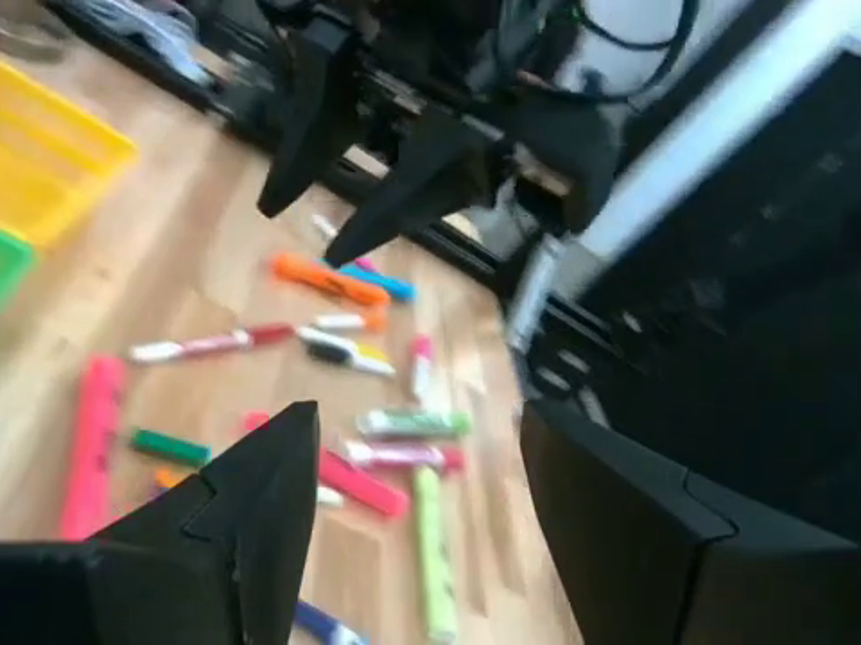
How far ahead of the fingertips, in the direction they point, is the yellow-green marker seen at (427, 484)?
26.5 cm.
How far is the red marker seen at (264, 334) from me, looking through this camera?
44.3 cm.
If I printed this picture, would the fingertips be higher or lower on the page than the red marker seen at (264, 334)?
Lower.
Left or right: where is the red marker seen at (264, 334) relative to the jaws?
Left.
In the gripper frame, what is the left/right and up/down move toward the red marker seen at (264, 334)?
Left 9.4 cm, down 10.1 cm.
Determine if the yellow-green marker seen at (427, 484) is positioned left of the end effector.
No.
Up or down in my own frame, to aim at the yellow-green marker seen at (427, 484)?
Down.
